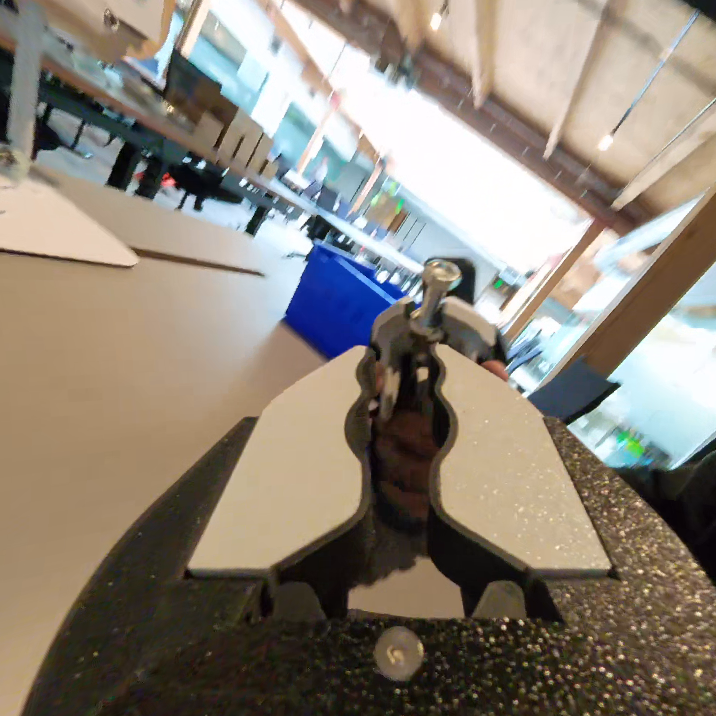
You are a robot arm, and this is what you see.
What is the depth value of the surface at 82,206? about 0.450m
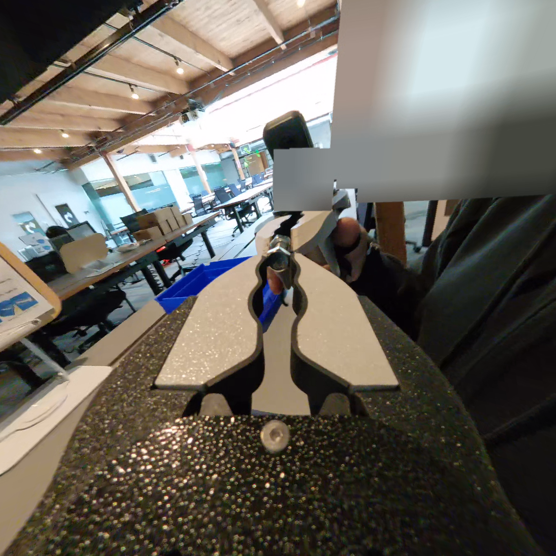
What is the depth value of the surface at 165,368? about 0.067m
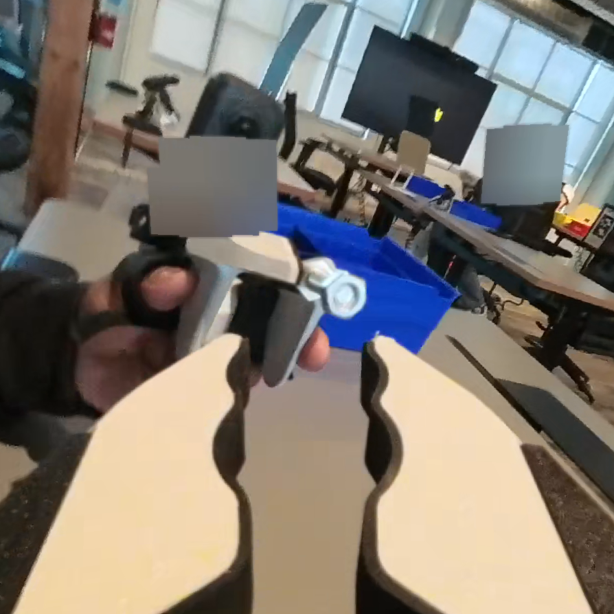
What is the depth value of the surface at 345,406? about 0.521m
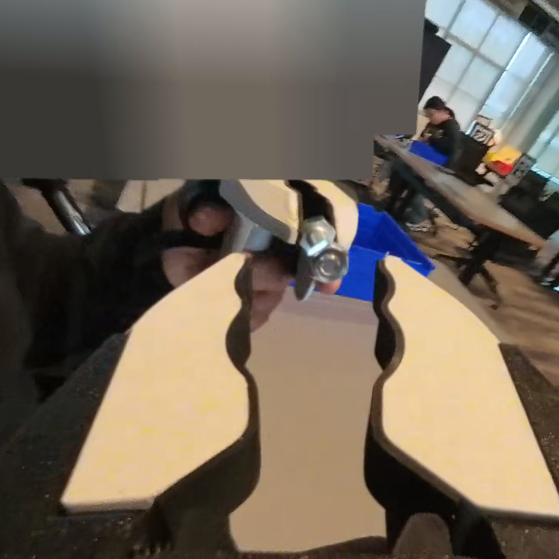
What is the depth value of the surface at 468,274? about 2.966m
